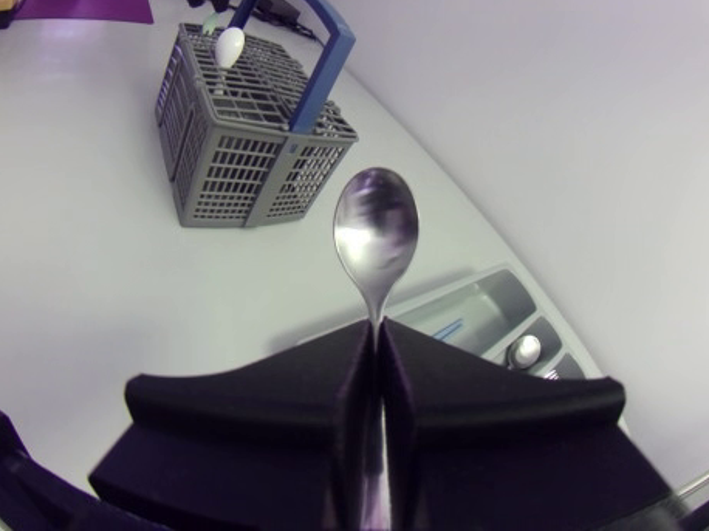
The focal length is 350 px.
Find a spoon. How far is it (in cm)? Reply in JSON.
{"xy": [375, 220], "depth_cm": 10.8}
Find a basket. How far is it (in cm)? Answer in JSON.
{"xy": [259, 138], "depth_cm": 25.1}
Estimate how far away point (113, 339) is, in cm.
18.5
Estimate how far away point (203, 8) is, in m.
0.722
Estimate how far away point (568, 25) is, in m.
0.549
